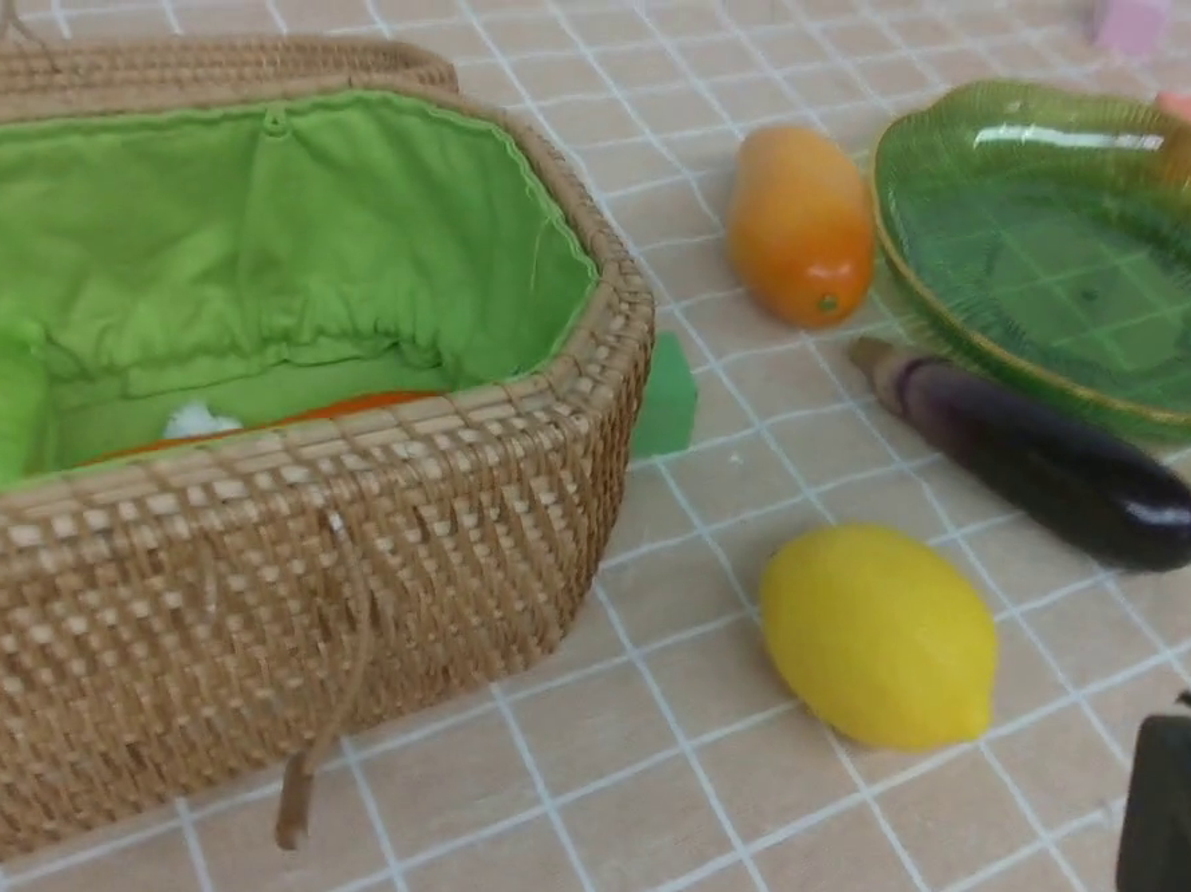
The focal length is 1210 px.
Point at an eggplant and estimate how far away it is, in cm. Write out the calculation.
Location: (1045, 456)
Endpoints: (1001, 498), (1050, 409)
Span in pixels = √((1050 − 1001)² + (498 − 409)²) = 102 px
Physical span ≈ 4.0 cm
Distance = focal length × physical span / span in pixels = 1210 × 4.0 / 102 = 47.5 cm
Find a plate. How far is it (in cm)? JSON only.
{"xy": [1126, 256], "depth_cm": 65.4}
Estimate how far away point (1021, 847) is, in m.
0.415
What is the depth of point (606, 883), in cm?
37.6
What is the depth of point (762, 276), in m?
0.534
